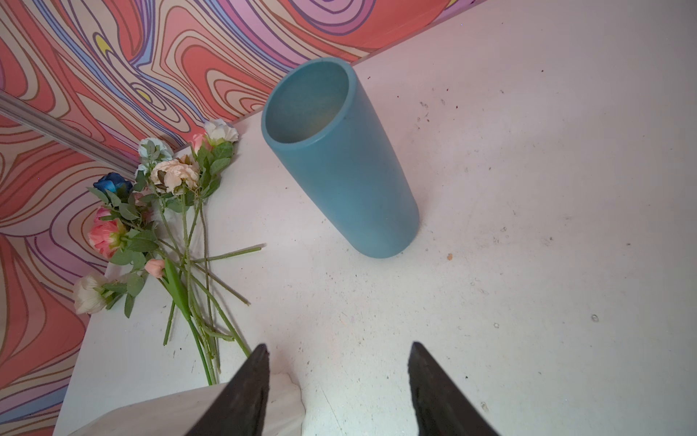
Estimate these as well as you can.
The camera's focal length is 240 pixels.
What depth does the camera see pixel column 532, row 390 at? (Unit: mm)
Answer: About 225 millimetres.
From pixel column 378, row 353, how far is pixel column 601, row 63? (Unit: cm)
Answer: Roughly 42.4 centimetres.
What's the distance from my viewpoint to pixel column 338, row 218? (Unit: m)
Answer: 0.231 metres, roughly.
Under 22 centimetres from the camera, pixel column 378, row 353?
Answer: no
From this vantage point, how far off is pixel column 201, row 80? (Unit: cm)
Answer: 55.3 centimetres or so.
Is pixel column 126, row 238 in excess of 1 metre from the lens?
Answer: no
